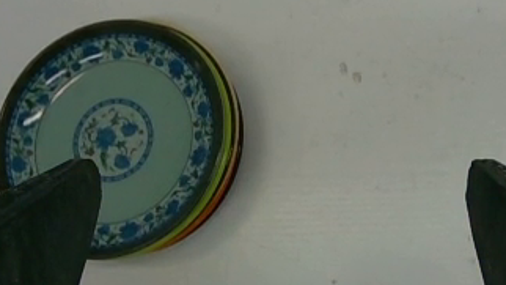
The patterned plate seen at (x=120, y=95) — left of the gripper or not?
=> yep
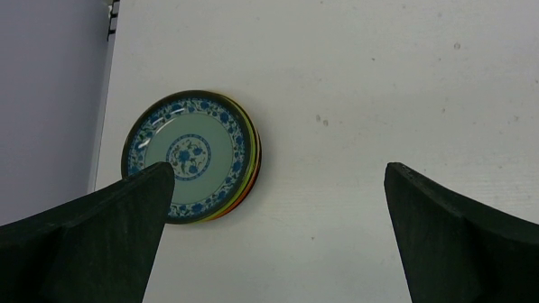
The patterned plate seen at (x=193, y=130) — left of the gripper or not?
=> yep
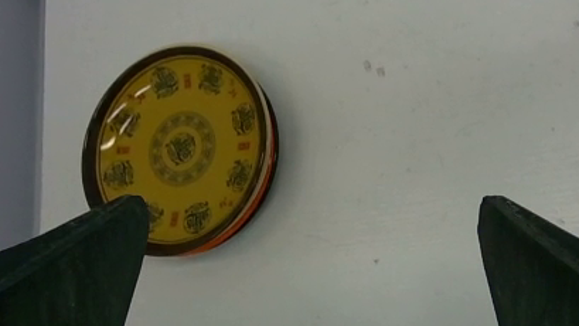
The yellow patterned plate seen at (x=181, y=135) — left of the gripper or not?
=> yep
